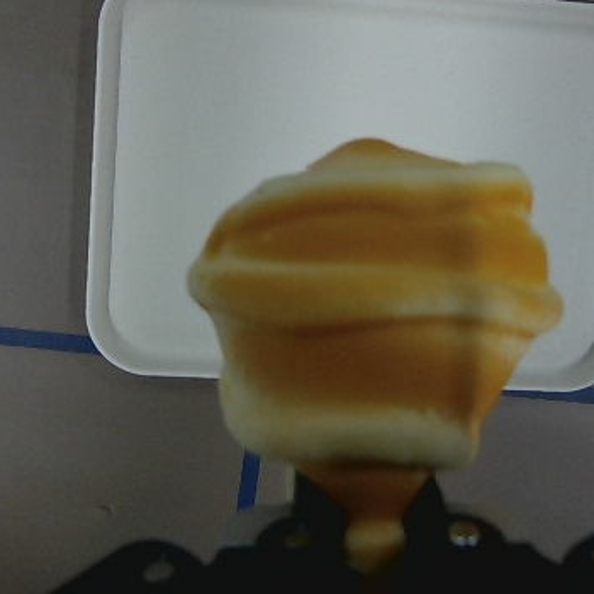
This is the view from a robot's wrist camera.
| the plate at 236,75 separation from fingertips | 11.4 inches. |
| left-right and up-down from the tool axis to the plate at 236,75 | Left 1.9 inches, up 3.6 inches. |
